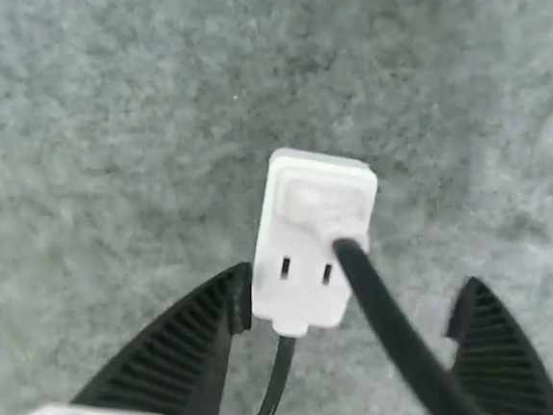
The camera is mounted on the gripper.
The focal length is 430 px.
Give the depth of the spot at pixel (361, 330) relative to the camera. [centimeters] Looks like 15.2cm.
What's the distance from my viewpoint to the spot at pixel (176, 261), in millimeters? Estimated at 144mm.
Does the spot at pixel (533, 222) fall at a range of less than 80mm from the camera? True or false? False
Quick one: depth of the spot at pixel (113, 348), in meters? About 0.155m.
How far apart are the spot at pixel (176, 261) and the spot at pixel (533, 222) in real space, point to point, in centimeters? About 11.7cm, straight-line.
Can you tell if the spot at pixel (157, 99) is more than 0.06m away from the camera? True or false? True
